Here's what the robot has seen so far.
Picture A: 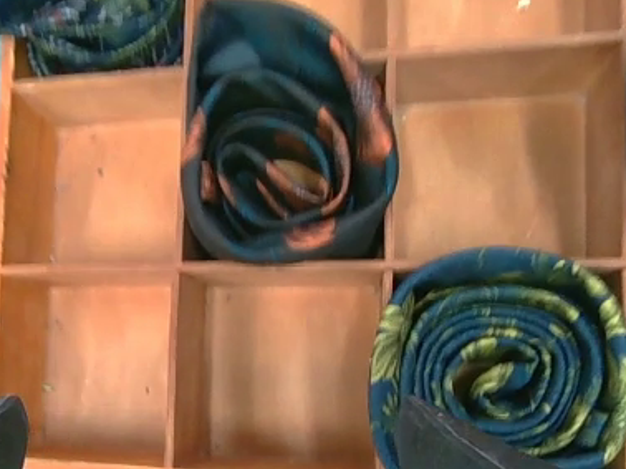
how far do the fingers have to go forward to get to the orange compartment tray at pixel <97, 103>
19.5cm

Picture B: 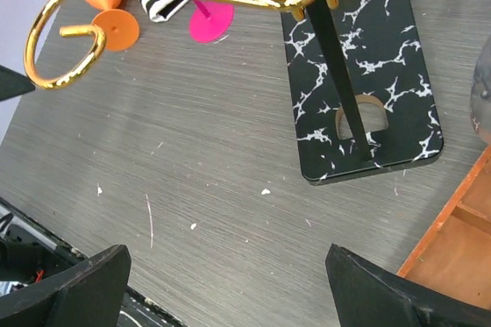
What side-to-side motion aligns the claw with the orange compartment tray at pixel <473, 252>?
right by 22.1cm

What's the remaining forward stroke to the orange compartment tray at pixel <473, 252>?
8.8cm

